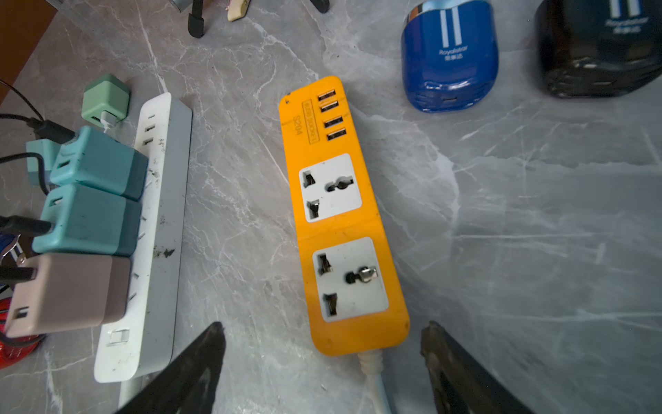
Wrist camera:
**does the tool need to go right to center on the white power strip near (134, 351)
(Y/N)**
N.

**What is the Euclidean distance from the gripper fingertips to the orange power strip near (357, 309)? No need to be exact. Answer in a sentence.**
The Euclidean distance from the gripper fingertips to the orange power strip near (357, 309) is 1 inch.

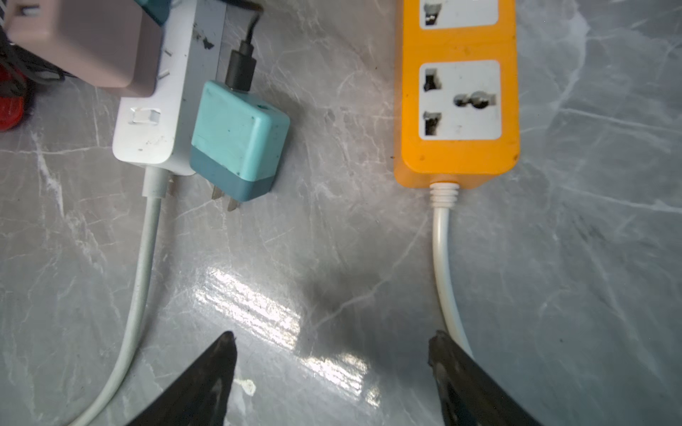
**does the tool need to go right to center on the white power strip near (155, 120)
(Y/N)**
N.

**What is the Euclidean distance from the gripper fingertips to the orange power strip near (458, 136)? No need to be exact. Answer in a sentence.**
The Euclidean distance from the gripper fingertips to the orange power strip near (458, 136) is 4 inches.

